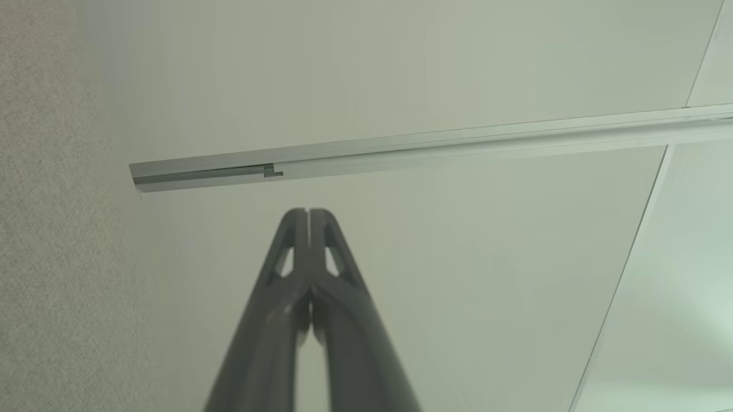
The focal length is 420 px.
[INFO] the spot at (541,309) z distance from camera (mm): 1058
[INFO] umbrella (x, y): No umbrella in this image
